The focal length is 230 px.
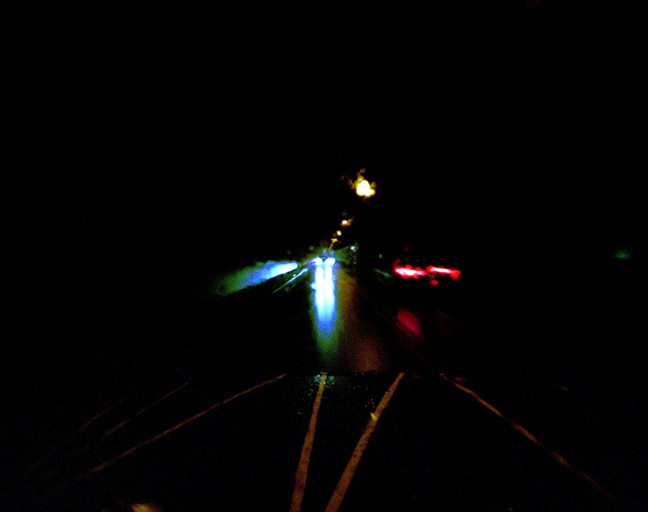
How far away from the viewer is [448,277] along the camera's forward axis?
610 centimetres

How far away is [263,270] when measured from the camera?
42.7 feet

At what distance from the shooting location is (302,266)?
31.8 m

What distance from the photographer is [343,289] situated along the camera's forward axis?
1103cm

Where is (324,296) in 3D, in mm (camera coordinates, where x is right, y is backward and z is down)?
(-46, -9507, 1563)

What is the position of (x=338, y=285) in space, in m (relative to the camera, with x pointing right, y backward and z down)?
(0.74, -12.80, 1.50)

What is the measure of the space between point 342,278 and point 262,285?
6658mm

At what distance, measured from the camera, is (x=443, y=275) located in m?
6.19

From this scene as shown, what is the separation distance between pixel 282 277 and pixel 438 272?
483 inches

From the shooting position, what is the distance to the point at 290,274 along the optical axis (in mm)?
18481

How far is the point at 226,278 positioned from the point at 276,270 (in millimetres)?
8338

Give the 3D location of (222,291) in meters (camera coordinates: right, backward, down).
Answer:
(-3.52, -7.78, 1.13)

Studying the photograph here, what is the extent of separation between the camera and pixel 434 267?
6.36 m

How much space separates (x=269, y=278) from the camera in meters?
14.0

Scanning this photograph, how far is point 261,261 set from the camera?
512 inches
